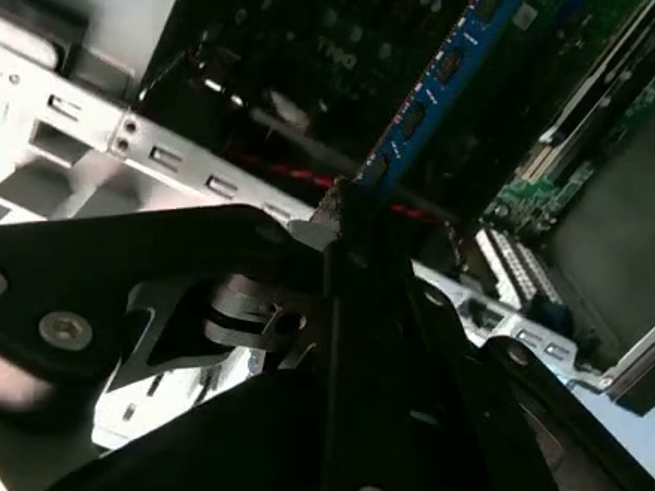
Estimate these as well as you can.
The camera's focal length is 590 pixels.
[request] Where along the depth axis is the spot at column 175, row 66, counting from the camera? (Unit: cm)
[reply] ~27.5 cm
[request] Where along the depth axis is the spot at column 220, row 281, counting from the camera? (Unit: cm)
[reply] ~10.5 cm
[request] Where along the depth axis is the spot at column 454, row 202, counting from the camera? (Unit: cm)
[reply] ~35.2 cm
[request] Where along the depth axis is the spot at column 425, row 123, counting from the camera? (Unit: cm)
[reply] ~15.9 cm
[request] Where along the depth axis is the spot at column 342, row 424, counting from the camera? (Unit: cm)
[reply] ~7.6 cm
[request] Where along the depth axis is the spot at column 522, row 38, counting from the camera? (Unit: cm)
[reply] ~34.2 cm
